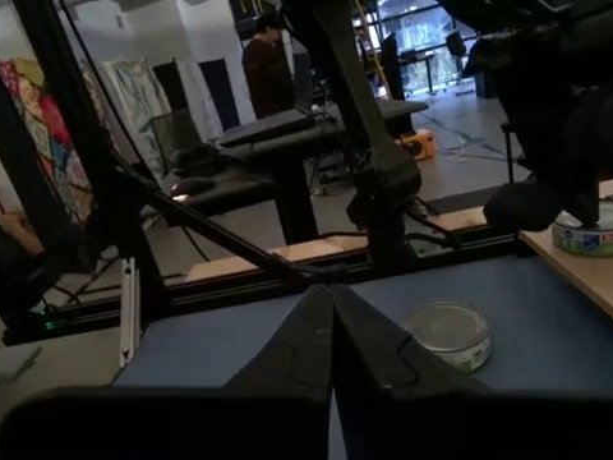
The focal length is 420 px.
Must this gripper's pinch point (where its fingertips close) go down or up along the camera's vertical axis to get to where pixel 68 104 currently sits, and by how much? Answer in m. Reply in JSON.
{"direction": "up", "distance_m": 0.183}

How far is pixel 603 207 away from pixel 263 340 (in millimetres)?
411

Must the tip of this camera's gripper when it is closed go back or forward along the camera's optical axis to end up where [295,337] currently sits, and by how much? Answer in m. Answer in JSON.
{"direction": "back", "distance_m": 0.035}

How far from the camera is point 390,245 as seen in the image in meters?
0.580

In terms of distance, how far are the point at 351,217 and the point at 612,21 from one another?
0.354 m

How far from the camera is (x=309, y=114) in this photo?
1.155 m

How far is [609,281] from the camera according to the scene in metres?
0.399

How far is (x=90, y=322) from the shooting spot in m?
0.644

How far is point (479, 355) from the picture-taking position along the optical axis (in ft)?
1.267

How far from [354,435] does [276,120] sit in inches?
48.45

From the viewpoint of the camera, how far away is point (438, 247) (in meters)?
0.595

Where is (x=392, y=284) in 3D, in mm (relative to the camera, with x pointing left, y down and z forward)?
(-115, 73, 566)

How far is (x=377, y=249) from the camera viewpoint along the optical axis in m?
0.585

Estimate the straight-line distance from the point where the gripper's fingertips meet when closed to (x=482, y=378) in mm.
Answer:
334

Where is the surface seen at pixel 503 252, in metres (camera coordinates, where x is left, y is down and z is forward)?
(-0.266, 0.030, 0.572)

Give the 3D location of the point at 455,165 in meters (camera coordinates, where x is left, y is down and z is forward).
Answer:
(-1.203, -0.523, 3.432)

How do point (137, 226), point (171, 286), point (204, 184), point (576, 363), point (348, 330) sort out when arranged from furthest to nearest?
point (204, 184), point (171, 286), point (137, 226), point (576, 363), point (348, 330)

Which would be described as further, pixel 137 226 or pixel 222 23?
pixel 222 23

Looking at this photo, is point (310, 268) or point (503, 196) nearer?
point (503, 196)

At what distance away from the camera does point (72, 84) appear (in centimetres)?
51.6

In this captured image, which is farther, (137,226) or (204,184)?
(204,184)

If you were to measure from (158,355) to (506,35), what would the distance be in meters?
0.521

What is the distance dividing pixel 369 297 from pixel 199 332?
0.773 ft

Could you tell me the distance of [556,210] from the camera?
0.390m

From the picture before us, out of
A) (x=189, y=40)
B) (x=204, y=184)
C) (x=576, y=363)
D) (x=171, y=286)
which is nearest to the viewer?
(x=576, y=363)

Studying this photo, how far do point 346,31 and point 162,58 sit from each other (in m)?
3.688

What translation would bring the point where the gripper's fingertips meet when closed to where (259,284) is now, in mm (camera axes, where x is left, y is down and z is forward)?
(76, 62, 511)
